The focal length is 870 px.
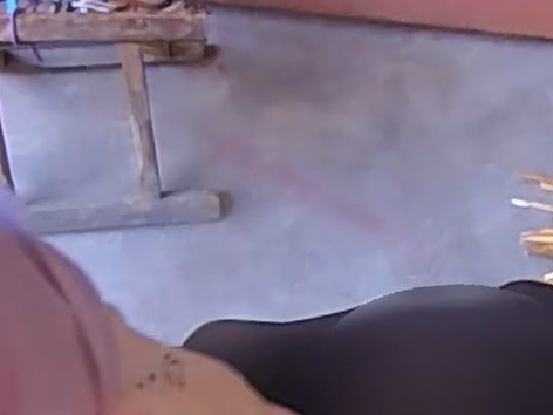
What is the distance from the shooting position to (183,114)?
3.457 ft

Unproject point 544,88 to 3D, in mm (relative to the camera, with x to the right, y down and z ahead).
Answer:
(330, -148, 1069)

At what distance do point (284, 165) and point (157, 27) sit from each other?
356 millimetres

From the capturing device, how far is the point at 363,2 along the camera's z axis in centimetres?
107.7

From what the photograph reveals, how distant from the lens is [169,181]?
101.3 centimetres

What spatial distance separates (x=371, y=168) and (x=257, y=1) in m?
0.27

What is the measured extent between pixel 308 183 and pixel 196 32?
1.133 ft

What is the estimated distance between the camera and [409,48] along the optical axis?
42.97 inches

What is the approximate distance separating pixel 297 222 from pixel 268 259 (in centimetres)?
5.4

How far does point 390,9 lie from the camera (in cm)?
108.0

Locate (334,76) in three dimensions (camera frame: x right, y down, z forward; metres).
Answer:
(0.073, -0.165, 1.081)

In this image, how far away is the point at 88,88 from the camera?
1.05 metres

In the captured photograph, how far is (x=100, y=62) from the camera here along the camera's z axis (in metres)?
1.06

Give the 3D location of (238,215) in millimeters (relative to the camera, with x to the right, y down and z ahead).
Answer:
(-43, 7, 968)

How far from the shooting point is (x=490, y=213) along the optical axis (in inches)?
37.68

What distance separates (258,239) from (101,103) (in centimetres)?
26.5

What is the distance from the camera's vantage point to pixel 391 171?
39.87 inches
